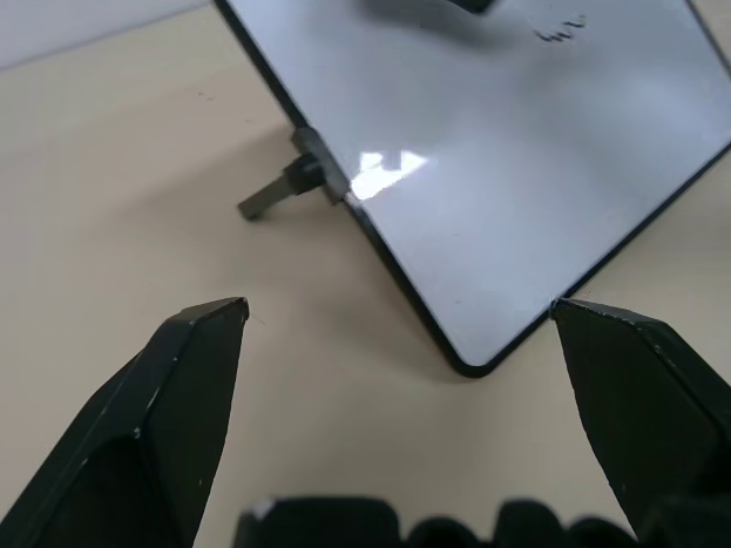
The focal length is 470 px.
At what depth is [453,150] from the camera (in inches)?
8.57

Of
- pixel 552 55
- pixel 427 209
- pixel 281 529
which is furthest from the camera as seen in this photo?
pixel 552 55

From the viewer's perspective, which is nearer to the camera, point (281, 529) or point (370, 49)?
point (281, 529)

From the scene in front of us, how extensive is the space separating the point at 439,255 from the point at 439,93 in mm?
80

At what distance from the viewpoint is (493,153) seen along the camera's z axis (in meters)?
0.23

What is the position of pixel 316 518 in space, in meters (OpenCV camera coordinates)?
(-0.005, 0.025, 0.048)

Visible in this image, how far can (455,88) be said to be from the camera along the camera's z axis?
8.85 inches

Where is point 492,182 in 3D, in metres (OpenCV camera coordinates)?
(0.061, -0.044, 0.222)

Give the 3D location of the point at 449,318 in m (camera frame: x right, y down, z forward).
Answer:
(0.037, 0.019, 0.201)

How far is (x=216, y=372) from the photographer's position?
0.273ft

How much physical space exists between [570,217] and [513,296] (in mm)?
58

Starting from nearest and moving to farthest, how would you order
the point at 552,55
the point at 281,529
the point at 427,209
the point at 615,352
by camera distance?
the point at 281,529, the point at 615,352, the point at 427,209, the point at 552,55

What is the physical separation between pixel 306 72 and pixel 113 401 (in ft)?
0.57

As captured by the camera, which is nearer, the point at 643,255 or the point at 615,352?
the point at 615,352

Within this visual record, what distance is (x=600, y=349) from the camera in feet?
0.28

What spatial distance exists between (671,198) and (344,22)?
206mm

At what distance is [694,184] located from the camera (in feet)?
0.89

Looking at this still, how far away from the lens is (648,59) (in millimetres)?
282

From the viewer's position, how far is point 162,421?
63mm

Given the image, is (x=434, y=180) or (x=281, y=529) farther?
(x=434, y=180)

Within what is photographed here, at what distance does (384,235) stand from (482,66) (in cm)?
10.9

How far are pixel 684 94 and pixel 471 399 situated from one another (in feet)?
0.81

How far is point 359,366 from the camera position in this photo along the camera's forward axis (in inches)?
8.17
